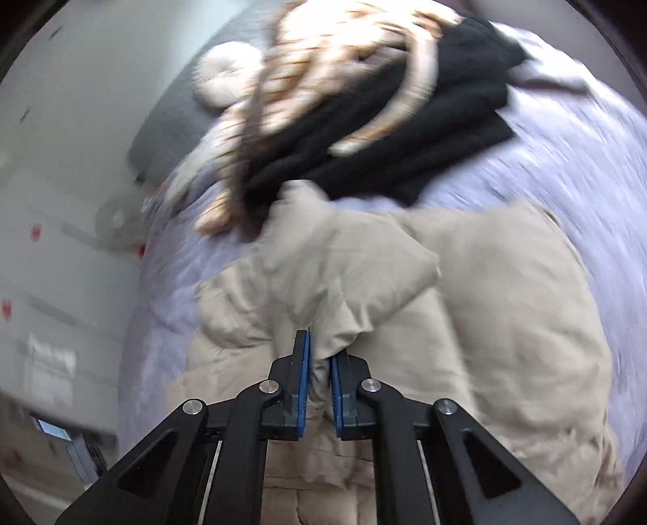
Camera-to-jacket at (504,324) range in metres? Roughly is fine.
approx. 0.11 m

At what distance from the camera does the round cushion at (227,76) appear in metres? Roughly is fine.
approx. 0.83 m

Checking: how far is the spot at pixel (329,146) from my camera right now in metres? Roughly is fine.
approx. 0.27 m

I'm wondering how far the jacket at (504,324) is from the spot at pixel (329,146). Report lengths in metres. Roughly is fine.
approx. 0.25 m

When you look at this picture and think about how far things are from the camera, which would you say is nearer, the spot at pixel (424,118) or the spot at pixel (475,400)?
the spot at pixel (475,400)

